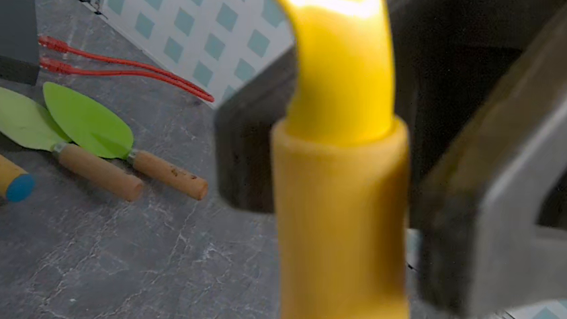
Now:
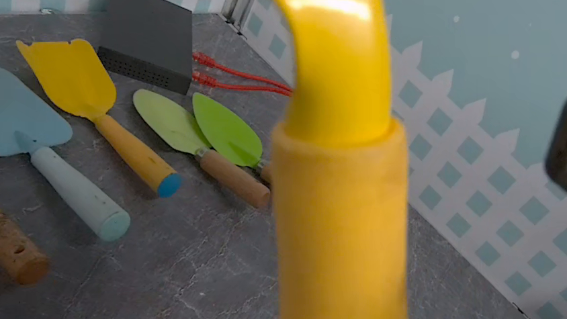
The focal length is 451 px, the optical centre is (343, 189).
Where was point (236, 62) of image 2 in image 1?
[95, 45]
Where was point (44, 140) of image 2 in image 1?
out of view
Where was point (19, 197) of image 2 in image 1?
out of view
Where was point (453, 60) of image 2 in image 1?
hidden
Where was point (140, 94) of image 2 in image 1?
out of view
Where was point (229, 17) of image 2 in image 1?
out of view
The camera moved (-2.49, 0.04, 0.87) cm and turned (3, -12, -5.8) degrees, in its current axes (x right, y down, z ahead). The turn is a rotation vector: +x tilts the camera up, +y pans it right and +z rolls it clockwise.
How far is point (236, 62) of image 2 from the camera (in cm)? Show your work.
Match in image 1: (95, 45)
Lens distortion: small, but non-square pixels can throw off triangulation
Depth ≈ 66.5 cm
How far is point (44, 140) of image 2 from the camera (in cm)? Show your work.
Match in image 1: out of view, so can't triangulate
Depth ≈ 38.7 cm
